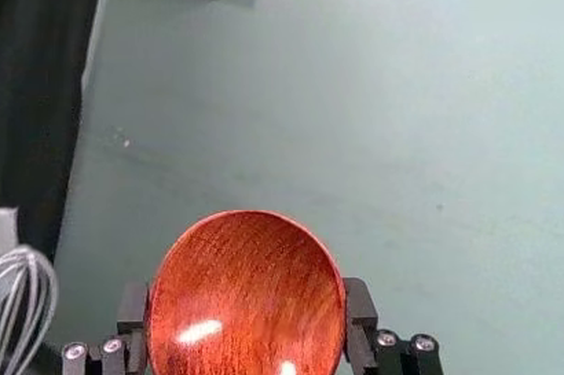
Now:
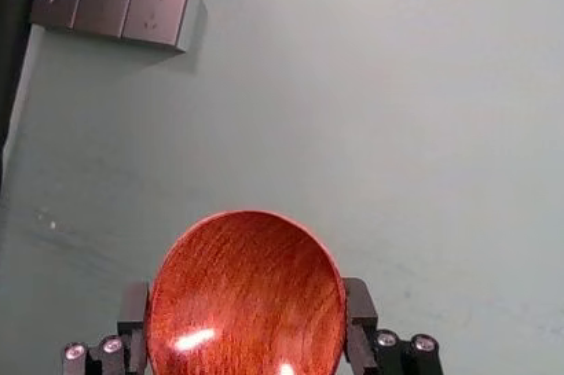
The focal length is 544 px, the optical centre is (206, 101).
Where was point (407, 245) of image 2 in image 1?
[443, 164]
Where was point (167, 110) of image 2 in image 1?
[227, 42]
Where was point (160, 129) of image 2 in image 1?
[221, 59]
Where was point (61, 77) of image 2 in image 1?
[131, 12]
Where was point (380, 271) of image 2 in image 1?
[416, 186]
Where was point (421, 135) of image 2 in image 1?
[461, 65]
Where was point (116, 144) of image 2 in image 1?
[181, 72]
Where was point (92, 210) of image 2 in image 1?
[161, 130]
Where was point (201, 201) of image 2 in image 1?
[257, 123]
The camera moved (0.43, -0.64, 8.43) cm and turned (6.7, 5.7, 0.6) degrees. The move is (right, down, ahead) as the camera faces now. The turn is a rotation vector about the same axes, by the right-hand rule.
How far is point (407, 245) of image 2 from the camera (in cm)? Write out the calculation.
Same point in image 1: (443, 164)
Lens distortion: small
Without the rotation = (443, 164) rotated by (-6.7, -5.7, -0.6) degrees = (386, 224)
Shift in x = 386 − 407 = -21 px
Pixels from centre = 386 − 206 = 180 px
Depth = (focal length × move right − pixels from centre × move ahead) / shift = (544 × 0.43 − 180 × 8.43) / (-21) = (233.92 − 1517.4) / (-21) = -1283.48 / (-21) = 61.1 cm
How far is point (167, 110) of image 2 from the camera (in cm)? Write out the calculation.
Same point in image 1: (227, 42)
Lens distortion: small
Without the rotation = (227, 42) rotated by (-6.7, -5.7, -0.6) degrees = (173, 106)
Shift in x = 173 − 167 = 6 px, too small to triangulate
Depth ≈ 75.7 cm
